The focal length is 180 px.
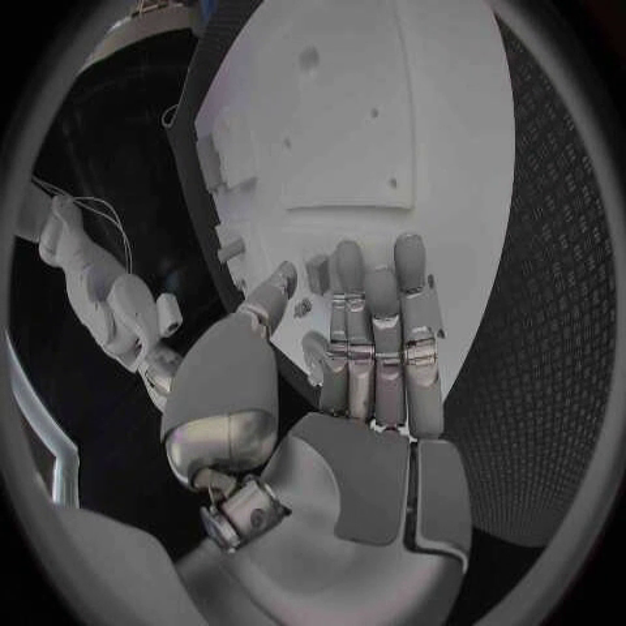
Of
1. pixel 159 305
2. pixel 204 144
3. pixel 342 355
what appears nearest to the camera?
pixel 342 355

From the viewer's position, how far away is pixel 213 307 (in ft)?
4.208

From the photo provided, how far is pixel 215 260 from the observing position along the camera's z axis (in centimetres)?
43.5

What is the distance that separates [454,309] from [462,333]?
0.049 feet

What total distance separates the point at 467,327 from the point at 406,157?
0.086 metres

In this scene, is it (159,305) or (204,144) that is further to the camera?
(159,305)

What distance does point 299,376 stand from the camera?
36.3cm

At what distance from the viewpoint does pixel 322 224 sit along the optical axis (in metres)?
0.131

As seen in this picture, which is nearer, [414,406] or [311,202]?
[414,406]

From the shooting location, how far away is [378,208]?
9.7 centimetres

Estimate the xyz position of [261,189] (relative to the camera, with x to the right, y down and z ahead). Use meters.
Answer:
(-0.056, -0.102, 0.161)

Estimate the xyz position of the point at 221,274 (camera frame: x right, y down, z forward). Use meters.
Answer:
(-0.271, -0.089, 0.460)

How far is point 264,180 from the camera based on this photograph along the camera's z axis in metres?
0.152

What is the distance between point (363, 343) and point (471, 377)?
0.091 m

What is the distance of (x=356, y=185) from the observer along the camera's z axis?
0.301 feet

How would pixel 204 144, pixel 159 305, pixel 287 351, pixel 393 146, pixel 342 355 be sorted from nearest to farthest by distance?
pixel 393 146, pixel 342 355, pixel 204 144, pixel 159 305, pixel 287 351

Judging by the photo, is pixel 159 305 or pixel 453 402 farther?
pixel 159 305

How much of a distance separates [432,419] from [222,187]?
313mm

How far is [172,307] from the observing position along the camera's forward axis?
0.752 ft

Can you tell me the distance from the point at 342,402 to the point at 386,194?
9.8 cm

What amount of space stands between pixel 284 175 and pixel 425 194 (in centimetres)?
10.4

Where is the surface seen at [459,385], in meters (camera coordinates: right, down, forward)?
(0.112, 0.045, 0.106)

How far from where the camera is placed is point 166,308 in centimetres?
21.9
